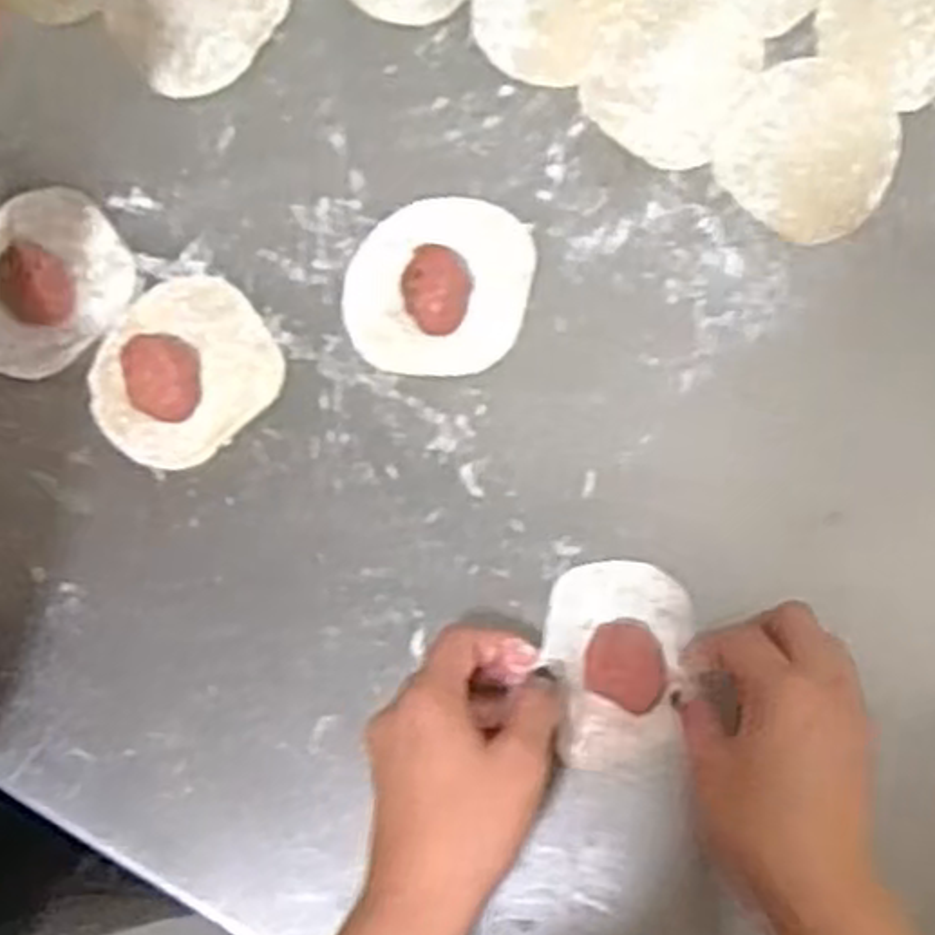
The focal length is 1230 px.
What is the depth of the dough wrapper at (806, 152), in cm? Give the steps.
Opposite edges: (865, 72), (759, 228)
True span ≈ 8.7 cm
Span in the image = √((865 - 759)² + (228 - 72)²) = 189 px
Depth = focal length × true span / span in the image = 1230 × 8.7 / 189 = 56.6 cm
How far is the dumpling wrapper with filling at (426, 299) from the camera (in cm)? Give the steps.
Opposite edges: (341, 285), (533, 285)
True span ≈ 8.7 cm
Span in the image = 533 - 341 = 192 px
Depth = focal length × true span / span in the image = 1230 × 8.7 / 192 = 55.7 cm
